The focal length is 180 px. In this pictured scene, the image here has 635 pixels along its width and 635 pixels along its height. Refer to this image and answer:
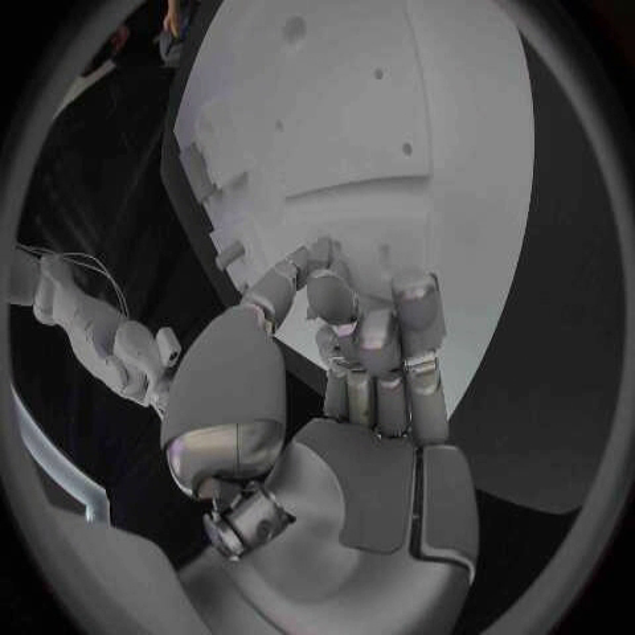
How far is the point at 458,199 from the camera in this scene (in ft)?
0.216

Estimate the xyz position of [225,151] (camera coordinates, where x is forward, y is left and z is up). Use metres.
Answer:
(0.132, 0.092, 0.129)

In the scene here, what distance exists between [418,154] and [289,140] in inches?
3.14

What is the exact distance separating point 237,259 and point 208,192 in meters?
0.089

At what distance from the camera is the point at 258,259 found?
0.681 feet

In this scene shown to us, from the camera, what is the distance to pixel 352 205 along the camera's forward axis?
105 millimetres

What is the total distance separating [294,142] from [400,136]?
0.216 feet

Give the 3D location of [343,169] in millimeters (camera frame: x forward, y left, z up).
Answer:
(87, -13, 66)

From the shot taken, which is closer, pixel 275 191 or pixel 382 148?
pixel 382 148

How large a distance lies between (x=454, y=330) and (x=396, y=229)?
0.073 meters

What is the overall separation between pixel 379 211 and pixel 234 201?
17.5 cm

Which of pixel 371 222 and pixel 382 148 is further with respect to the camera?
pixel 371 222

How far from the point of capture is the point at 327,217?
11.3 centimetres

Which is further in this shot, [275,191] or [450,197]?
[275,191]

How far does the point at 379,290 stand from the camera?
0.397ft

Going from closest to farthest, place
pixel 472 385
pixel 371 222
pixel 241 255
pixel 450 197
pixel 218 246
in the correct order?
pixel 450 197 < pixel 371 222 < pixel 472 385 < pixel 241 255 < pixel 218 246

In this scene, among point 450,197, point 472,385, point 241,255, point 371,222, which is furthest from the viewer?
point 241,255

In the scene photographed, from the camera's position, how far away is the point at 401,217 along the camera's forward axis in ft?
0.273

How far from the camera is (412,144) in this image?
60mm

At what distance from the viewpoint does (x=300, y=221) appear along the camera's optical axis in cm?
13.0

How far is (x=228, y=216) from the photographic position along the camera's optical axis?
0.212 metres

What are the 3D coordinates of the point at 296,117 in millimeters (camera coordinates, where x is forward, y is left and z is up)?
(81, 14, 96)

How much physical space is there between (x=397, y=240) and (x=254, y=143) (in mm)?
128
